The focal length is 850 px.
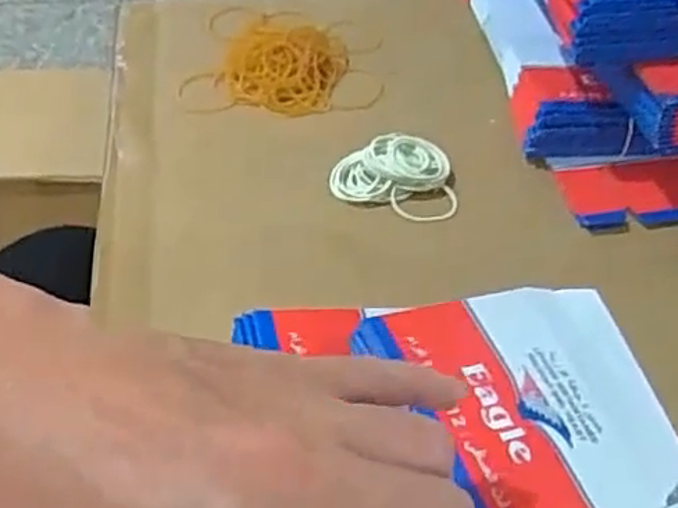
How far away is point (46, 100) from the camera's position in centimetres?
124.5

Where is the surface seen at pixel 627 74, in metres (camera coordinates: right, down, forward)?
(0.162, -0.101, 0.475)

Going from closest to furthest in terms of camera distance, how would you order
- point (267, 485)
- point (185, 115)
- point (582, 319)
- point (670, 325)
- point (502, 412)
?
point (267, 485) < point (502, 412) < point (582, 319) < point (670, 325) < point (185, 115)

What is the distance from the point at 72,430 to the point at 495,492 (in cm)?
17.6

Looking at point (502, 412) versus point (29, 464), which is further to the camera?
point (502, 412)

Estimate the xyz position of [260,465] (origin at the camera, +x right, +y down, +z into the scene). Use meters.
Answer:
(-0.019, 0.050, 0.202)

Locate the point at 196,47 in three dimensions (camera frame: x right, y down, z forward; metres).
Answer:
(-0.102, -0.148, 0.608)

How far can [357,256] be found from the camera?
50.7cm

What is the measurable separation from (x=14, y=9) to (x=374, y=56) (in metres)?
1.864

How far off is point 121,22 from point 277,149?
0.623 feet

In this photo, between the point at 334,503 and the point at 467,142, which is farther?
the point at 467,142

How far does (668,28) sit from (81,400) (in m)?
0.366

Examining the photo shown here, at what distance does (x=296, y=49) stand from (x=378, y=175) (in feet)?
0.439

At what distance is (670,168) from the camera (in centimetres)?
52.2

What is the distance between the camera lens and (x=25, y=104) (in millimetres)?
1252

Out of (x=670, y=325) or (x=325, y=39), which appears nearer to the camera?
(x=670, y=325)

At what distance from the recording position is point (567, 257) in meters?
0.491

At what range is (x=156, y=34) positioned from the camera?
24.77 inches

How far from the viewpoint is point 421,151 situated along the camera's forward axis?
0.515 meters

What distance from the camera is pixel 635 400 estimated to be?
0.382 meters

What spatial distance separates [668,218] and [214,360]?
1.192ft

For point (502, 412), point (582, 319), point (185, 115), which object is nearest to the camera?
point (502, 412)

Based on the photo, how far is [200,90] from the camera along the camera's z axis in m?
0.575
